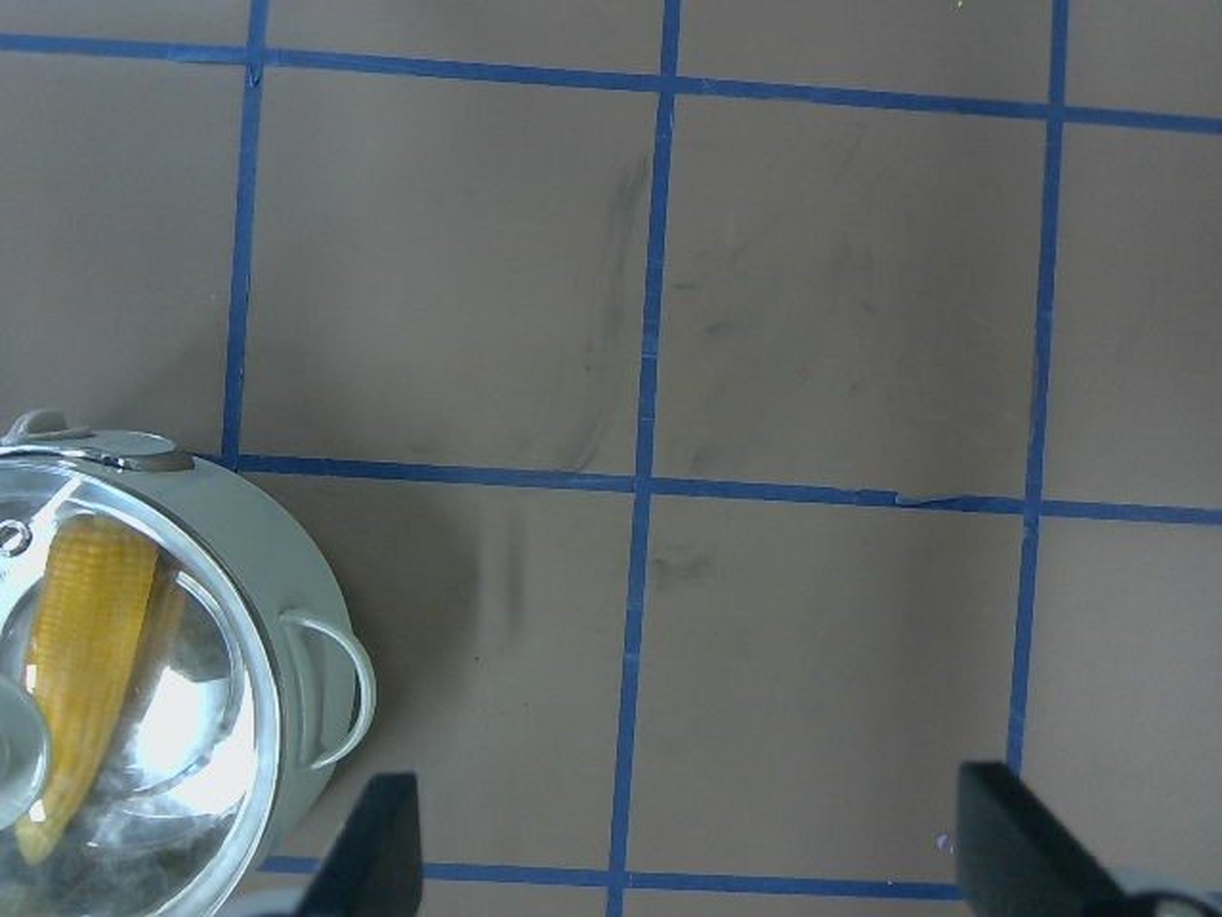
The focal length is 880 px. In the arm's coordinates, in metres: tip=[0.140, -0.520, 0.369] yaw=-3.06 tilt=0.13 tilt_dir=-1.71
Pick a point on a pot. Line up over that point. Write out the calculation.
Pot: pixel (258, 574)
Spot straight below the gripper: (622, 574)
Gap right in the picture ~ -0.174 m
Gap up in the picture ~ 0.015 m
Picture right, in the arm's axes = (cos(yaw), sin(yaw)) = (cos(-3.06), sin(-3.06)) = (-0.997, -0.082)
Picture up, in the arm's axes = (-sin(yaw), cos(yaw)) = (0.082, -0.997)
Move = gap right * picture right + gap up * picture up = -0.174 * (-0.997, -0.082) + 0.015 * (0.082, -0.997) = (0.175, -0.001) m
Target = tip + move = (0.140, -0.520) + (0.175, -0.001) = (0.315, -0.521) m
Length of the move = sqrt(0.175**2 + (-0.001)**2) = 0.175 m
Lined up before moving (within 0.02 m)? 0.175 >= 0.02, so no
